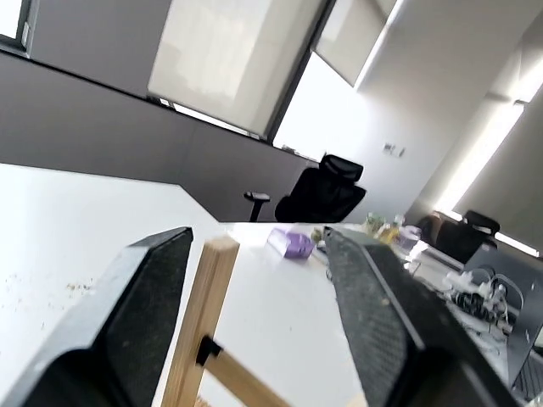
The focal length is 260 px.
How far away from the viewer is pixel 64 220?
1.575 feet

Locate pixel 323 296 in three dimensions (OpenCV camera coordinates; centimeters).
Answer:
(13.3, 18.5, 61.0)

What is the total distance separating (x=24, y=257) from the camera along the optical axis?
0.379m

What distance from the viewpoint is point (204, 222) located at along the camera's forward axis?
70.1 centimetres

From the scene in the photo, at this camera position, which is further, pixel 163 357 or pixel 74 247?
pixel 74 247

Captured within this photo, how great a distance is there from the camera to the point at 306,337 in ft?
1.538

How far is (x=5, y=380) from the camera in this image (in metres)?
0.244

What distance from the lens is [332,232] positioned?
0.308ft

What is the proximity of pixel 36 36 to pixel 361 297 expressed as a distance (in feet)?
4.187

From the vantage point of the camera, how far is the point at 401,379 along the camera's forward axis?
2.15 inches

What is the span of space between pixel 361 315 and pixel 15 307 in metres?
0.421

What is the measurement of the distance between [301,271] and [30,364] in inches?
25.66

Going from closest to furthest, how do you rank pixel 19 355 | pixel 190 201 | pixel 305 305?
1. pixel 19 355
2. pixel 305 305
3. pixel 190 201

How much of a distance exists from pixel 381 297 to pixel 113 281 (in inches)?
2.56

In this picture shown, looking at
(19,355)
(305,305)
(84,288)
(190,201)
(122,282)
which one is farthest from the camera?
(190,201)

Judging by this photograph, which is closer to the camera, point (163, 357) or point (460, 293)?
point (163, 357)

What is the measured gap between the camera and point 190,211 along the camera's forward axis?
0.721 metres

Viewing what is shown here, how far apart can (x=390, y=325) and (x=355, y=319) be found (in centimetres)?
1.7

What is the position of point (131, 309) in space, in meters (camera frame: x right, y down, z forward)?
(-0.032, 0.022, 0.061)

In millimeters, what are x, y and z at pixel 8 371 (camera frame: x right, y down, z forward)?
(-262, 156, 252)

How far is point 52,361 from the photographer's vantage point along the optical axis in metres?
0.047
